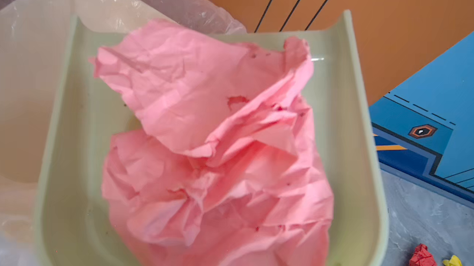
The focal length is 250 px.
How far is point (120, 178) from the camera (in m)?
0.09
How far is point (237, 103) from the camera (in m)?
0.09
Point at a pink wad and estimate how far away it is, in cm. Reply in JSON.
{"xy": [216, 191], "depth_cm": 8.2}
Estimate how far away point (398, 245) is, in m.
0.55
